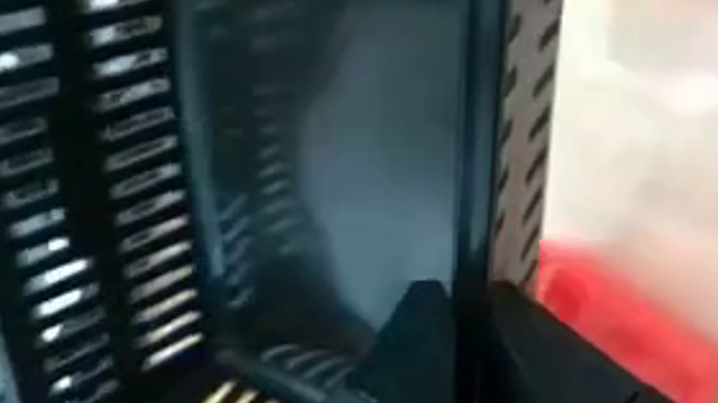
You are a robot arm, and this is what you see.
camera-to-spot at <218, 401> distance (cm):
19.3
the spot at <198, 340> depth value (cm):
19.9
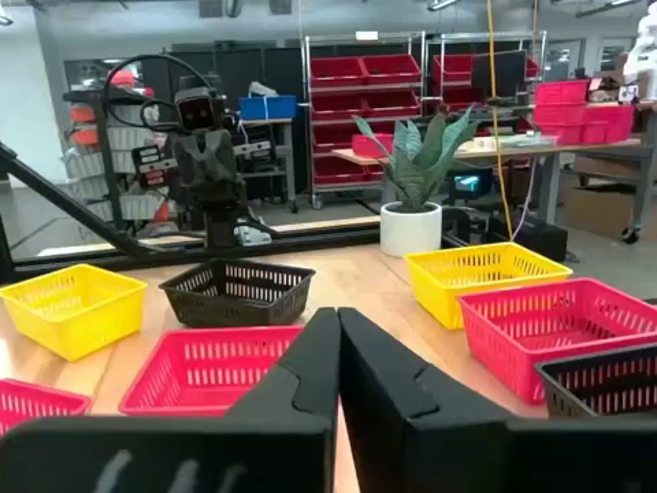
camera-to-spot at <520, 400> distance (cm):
37.6
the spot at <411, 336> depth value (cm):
48.1
